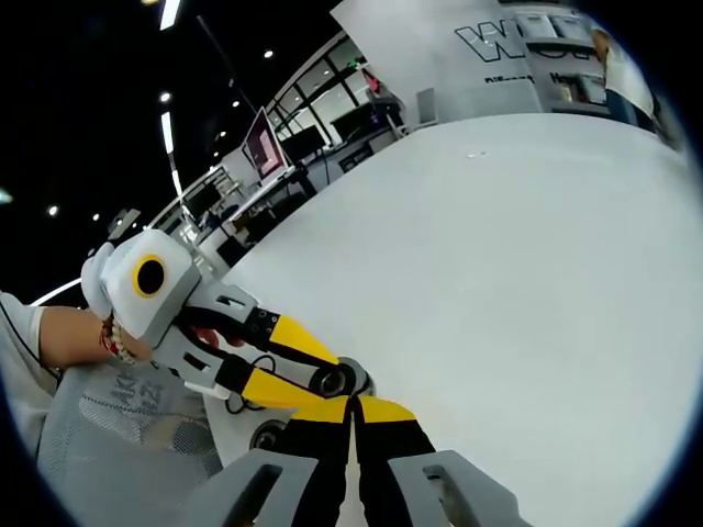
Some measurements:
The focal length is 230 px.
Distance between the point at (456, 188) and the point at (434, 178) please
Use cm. About 7.6 cm.
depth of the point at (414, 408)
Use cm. About 11.7 cm.
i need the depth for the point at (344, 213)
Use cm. About 41.9 cm.
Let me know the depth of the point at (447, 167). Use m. About 0.367 m.
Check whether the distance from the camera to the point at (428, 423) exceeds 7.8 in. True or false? False.
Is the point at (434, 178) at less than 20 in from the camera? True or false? True.
